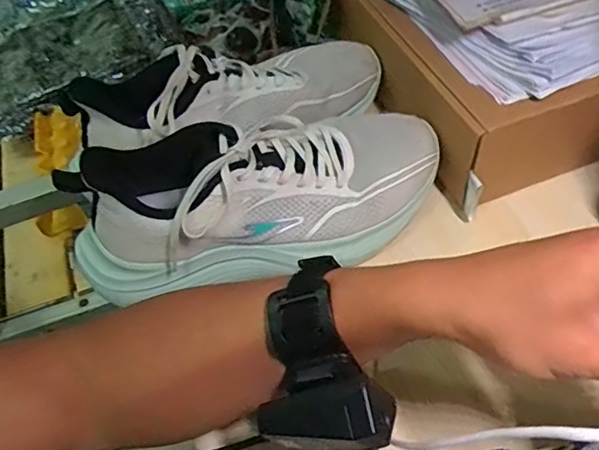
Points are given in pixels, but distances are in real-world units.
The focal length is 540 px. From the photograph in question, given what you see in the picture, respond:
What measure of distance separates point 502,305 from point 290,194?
0.184m

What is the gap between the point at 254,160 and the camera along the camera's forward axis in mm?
376

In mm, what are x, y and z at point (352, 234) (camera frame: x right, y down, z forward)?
(40, 7, 406)

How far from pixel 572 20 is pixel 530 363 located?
29.4cm

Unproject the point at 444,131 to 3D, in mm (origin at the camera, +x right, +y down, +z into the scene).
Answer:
(141, -91, 529)

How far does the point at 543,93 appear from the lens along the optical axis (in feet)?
1.272

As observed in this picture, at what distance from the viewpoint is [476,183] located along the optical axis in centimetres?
40.7

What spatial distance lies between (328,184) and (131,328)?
173mm

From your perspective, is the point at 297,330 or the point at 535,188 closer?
the point at 297,330

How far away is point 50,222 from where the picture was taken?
78.0 centimetres

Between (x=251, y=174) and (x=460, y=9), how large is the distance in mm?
216

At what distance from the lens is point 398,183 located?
15.90 inches

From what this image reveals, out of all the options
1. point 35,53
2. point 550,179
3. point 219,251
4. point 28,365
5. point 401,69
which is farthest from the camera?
point 35,53

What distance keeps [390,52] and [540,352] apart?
0.337m

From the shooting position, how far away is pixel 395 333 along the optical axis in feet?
0.933

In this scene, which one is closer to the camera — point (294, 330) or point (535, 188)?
point (294, 330)

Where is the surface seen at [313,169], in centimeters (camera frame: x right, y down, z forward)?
(1.0, -4.1, 40.1)

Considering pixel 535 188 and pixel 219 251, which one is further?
pixel 535 188

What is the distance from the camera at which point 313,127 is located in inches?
16.57

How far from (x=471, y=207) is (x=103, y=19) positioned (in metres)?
1.008

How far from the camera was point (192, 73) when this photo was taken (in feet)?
1.429

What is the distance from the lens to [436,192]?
1.497 ft

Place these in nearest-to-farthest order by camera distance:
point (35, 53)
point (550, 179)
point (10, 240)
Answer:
point (550, 179) < point (10, 240) < point (35, 53)
